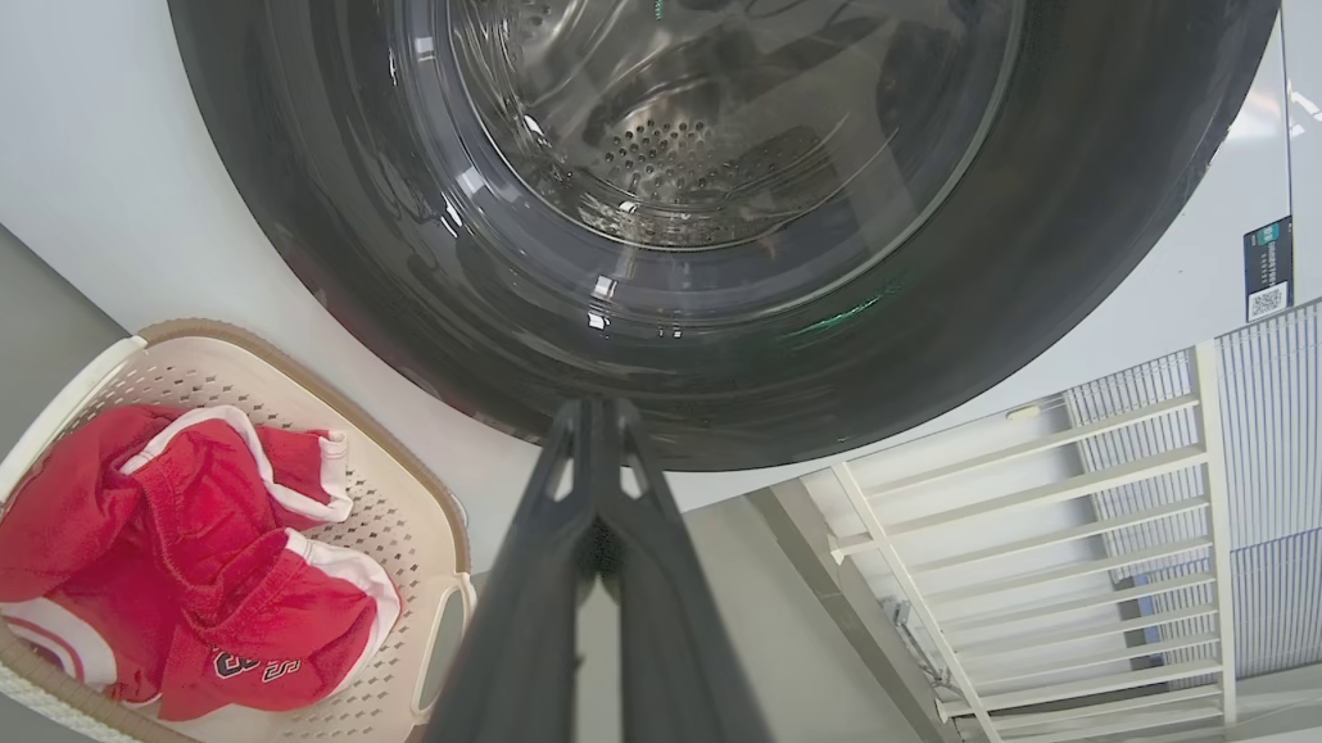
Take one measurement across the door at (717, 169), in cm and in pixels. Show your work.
Actual size ≈ 50.5 cm
Edges: (227, 169), (1207, 169)
Apparent size = 1207 - 227 = 980 px
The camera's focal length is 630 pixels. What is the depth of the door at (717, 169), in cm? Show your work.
Depth = focal length · actual size / apparent size = 630 · 50.5 / 980 = 32.5 cm
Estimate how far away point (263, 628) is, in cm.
40.2
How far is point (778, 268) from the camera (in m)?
0.406
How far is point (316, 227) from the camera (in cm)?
37.0
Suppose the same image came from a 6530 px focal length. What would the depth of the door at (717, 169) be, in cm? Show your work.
Depth = focal length · actual size / apparent size = 6530 · 50.5 / 980 = 336.5 cm
